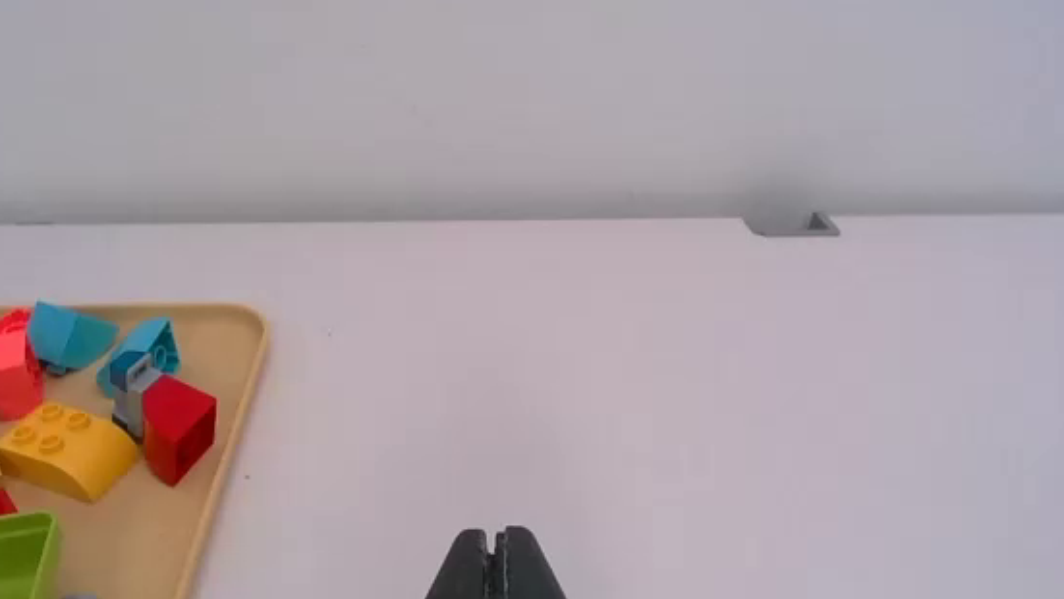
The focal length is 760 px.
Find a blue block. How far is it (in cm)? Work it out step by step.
Position in the image: (70, 339)
Edge pixels: (59, 373), (77, 313)
Span in pixels = sqrt((77 - 59)^2 + (373 - 313)^2) = 63 px
Actual span: about 3.3 cm
Depth = focal length * actual span / span in pixels = 760 * 3.3 / 63 = 39.8 cm
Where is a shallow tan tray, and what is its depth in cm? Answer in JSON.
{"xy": [130, 551], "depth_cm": 31.5}
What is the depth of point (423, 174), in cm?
57.1
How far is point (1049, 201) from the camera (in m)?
0.61
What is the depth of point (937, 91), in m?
0.55
